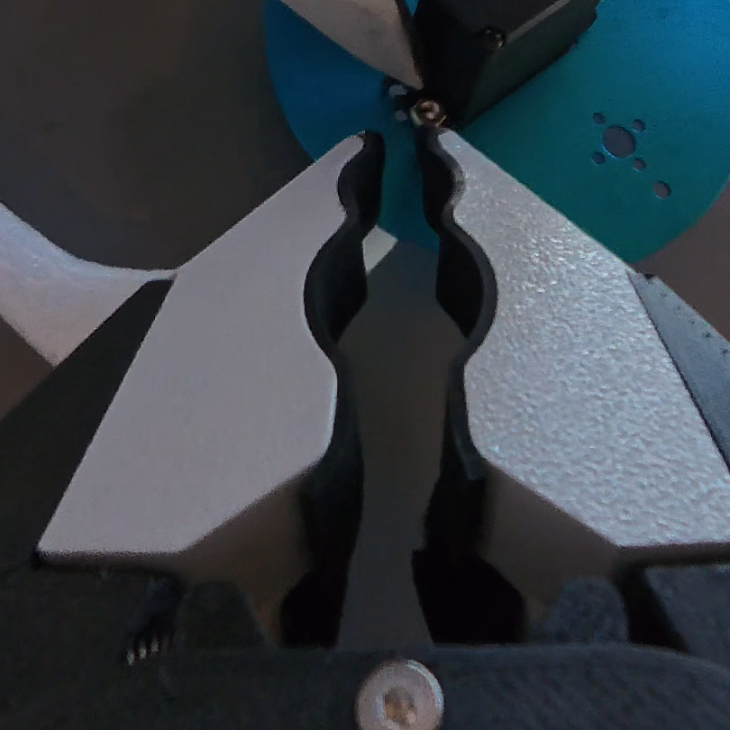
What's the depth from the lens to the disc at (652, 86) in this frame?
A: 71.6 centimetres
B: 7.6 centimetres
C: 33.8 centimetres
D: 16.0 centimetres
D
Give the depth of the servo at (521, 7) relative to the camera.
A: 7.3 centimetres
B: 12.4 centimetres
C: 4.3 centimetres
B
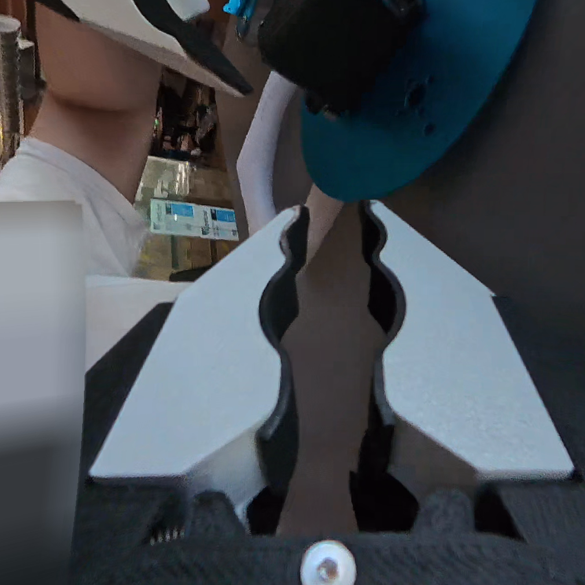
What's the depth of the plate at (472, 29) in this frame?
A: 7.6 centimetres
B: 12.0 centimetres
B
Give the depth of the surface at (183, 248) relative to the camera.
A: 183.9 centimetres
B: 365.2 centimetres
B
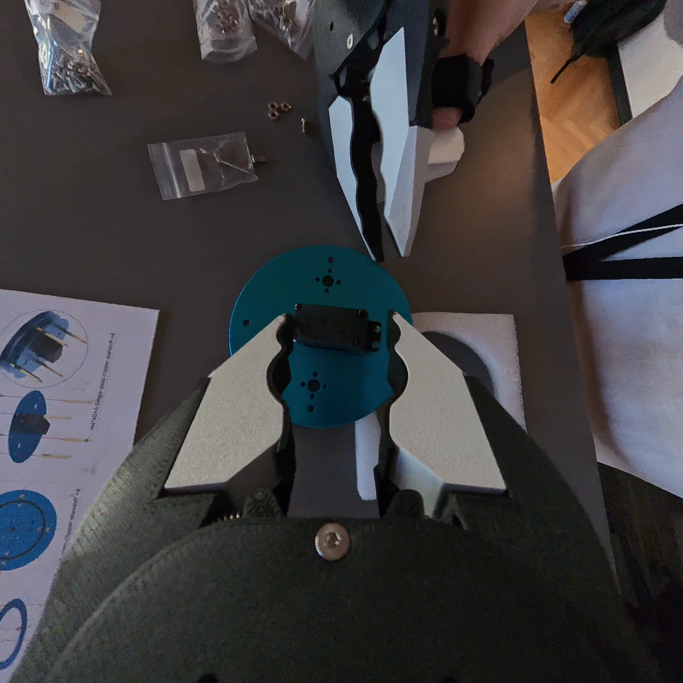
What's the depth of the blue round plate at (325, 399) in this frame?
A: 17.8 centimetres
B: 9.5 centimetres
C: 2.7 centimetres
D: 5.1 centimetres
A
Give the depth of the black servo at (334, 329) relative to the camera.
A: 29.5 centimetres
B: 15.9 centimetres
B
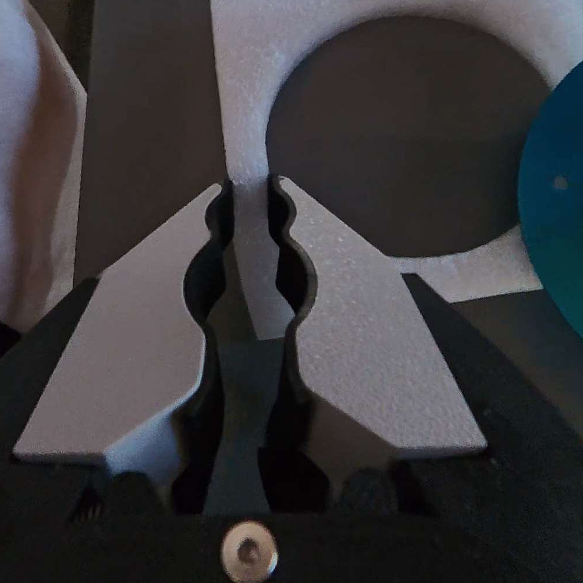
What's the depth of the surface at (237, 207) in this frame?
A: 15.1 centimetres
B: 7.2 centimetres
A
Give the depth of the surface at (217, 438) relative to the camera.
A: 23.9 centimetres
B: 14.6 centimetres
B
